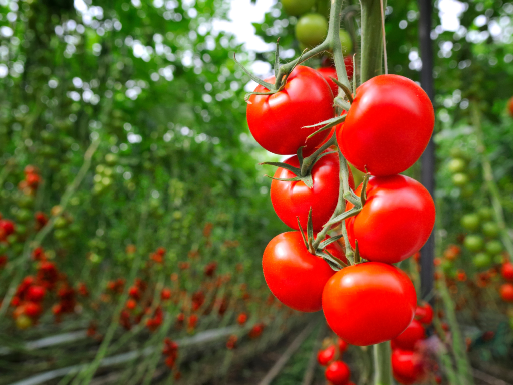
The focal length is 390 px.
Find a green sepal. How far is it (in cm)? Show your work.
Pixel: (284, 166)
Edges: (258, 163), (300, 171)
Size in pixels = √((300 − 258)² + (171 − 163)²) = 43 px
Real size ≈ 3.3 cm
Depth = focal length × real size ÷ size in pixels = 390 × 3.3 ÷ 43 = 29.9 cm
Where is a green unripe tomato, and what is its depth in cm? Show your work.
Pixel: (311, 29)
Edges: (301, 42), (322, 15)
Size in pixels = √((322 − 301)² + (42 − 15)²) = 34 px
Real size ≈ 4.1 cm
Depth = focal length × real size ÷ size in pixels = 390 × 4.1 ÷ 34 = 47.0 cm
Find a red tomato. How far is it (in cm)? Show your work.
Pixel: (387, 125)
Edges: (361, 170), (412, 81)
Size in pixels = √((412 − 361)² + (170 − 81)²) = 103 px
Real size ≈ 6.8 cm
Depth = focal length × real size ÷ size in pixels = 390 × 6.8 ÷ 103 = 25.7 cm
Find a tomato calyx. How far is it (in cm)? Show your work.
Pixel: (303, 164)
Edges: (272, 178), (334, 144)
Size in pixels = √((334 − 272)² + (178 − 144)²) = 71 px
Real size ≈ 5.5 cm
Depth = focal length × real size ÷ size in pixels = 390 × 5.5 ÷ 71 = 30.2 cm
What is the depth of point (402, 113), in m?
0.256
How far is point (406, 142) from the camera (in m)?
0.255
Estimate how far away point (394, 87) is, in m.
0.258
